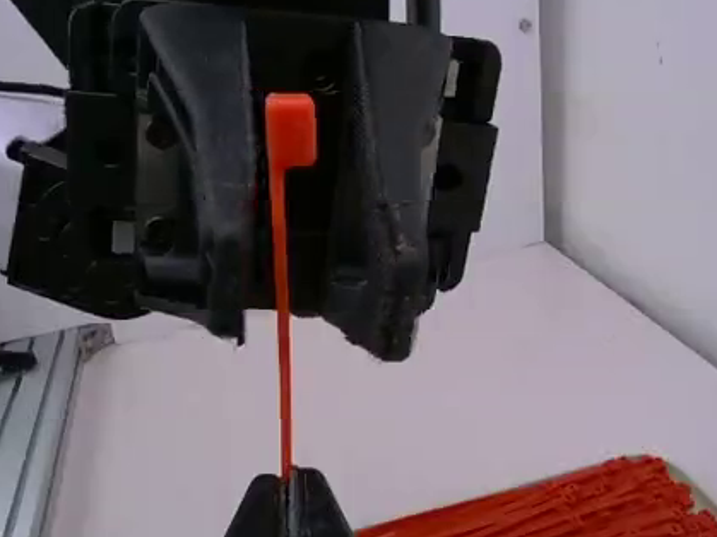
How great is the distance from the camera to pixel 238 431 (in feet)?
2.22

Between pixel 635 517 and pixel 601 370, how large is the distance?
0.20 m

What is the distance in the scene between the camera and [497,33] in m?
0.85

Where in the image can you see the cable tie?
(283, 289)

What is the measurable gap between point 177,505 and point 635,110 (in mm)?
637

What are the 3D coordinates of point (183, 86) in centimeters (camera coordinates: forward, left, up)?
(12.3, 3.3, 3.4)

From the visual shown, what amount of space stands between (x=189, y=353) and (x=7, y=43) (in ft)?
1.35

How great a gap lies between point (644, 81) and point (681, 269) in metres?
0.21

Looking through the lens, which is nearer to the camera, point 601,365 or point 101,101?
point 101,101

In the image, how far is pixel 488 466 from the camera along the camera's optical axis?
60.7 centimetres

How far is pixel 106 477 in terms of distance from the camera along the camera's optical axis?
0.63 metres

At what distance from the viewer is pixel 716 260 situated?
0.71m

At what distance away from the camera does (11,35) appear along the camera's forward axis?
0.69 meters

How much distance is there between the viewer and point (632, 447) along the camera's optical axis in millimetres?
614

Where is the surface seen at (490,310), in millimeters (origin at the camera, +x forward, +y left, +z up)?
(836, -157, -51)

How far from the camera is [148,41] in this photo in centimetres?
13.2

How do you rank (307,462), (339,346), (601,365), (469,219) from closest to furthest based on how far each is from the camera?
(469,219) < (307,462) < (601,365) < (339,346)

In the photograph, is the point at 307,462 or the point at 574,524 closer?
the point at 574,524
